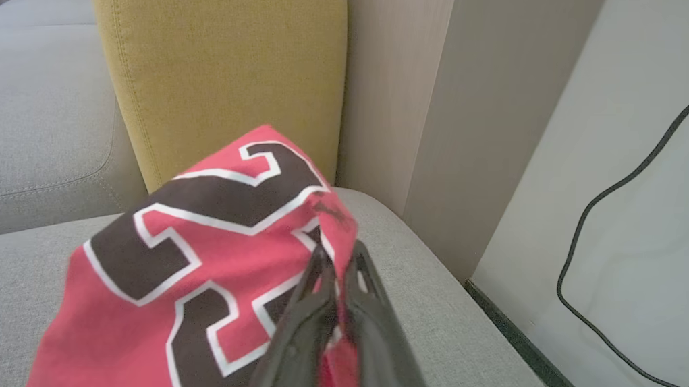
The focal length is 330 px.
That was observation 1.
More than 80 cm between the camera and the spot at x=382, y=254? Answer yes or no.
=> no
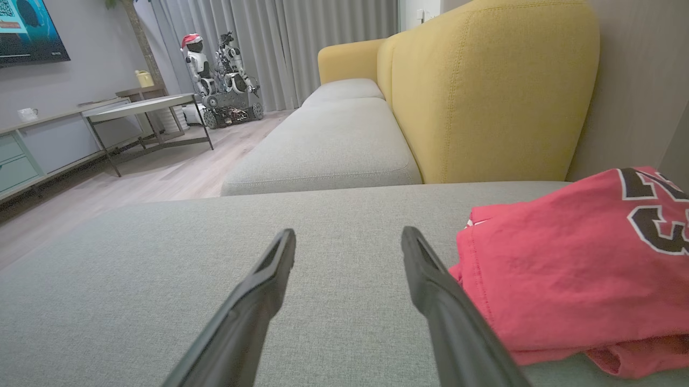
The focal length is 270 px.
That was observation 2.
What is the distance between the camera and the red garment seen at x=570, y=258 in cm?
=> It's about 20.9 cm away.
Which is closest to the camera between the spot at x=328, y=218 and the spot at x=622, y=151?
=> The spot at x=328, y=218, I think.
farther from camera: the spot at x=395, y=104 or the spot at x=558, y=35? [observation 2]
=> The spot at x=395, y=104 lies farther out.
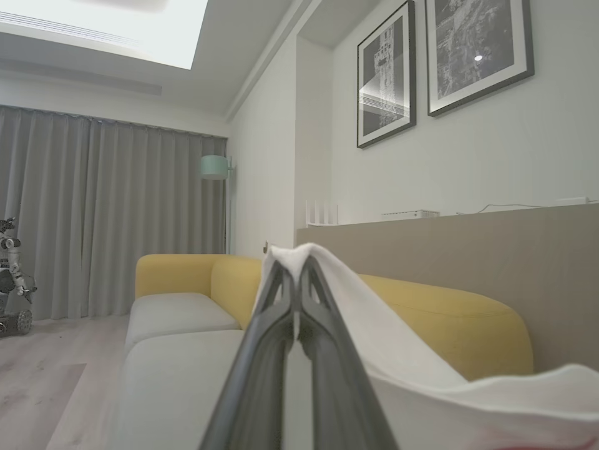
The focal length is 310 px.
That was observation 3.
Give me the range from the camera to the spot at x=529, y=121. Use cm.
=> Maybe 98.6 cm.
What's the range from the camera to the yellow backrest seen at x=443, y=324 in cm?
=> Depth: 62.7 cm.
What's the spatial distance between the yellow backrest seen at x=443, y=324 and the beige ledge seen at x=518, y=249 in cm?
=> Straight line: 32.2 cm.
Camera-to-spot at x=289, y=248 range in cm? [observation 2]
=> 10.0 cm, roughly.
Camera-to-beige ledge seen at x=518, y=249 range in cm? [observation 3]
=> Approximately 76.4 cm.
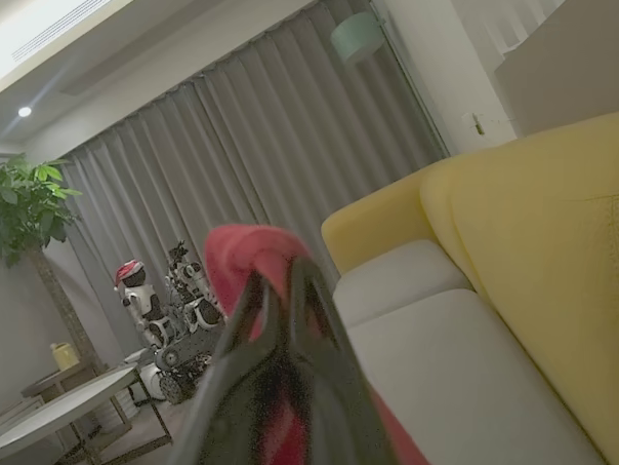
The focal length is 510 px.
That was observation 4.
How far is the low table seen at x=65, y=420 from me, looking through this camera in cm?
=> It's about 199.7 cm away.
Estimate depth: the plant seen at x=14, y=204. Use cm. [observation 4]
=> 325.8 cm.
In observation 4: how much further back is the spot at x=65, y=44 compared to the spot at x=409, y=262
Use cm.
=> About 87.5 cm.
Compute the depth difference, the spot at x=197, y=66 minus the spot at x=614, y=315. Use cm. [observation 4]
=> Estimated 337.4 cm.
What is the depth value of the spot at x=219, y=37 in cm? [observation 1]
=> I'd say 39.1 cm.
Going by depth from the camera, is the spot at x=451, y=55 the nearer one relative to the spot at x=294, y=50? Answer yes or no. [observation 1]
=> yes
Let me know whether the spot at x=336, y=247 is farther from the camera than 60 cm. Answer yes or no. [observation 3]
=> yes
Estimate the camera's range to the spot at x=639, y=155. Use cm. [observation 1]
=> About 41.8 cm from the camera.
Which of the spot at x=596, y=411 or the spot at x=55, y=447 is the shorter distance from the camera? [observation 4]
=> It looks like the spot at x=596, y=411 is nearer.
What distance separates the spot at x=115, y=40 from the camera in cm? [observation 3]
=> I'd estimate 251.0 cm.
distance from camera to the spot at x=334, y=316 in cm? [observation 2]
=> 26.0 cm from the camera.
